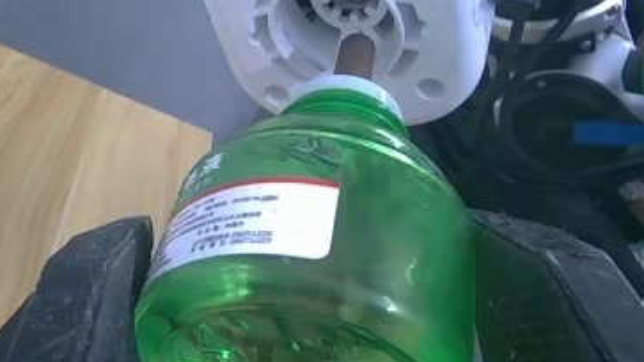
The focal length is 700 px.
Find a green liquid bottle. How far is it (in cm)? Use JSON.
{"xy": [306, 320], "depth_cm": 7.8}
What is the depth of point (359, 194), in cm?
8.5
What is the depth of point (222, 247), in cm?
8.1
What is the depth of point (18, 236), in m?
0.418
